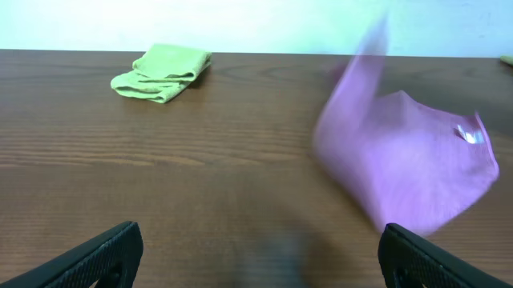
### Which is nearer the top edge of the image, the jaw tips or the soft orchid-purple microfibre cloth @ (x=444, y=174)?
The soft orchid-purple microfibre cloth @ (x=444, y=174) is nearer the top of the image than the jaw tips.

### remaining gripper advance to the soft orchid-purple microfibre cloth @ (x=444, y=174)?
20.8 cm in the pointing direction.

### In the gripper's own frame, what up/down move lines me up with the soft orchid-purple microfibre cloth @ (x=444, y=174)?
Move the gripper 10.8 cm down.

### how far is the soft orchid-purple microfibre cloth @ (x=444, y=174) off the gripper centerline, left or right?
I'd say 23.7 cm right.

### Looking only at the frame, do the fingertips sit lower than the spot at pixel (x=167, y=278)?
No.

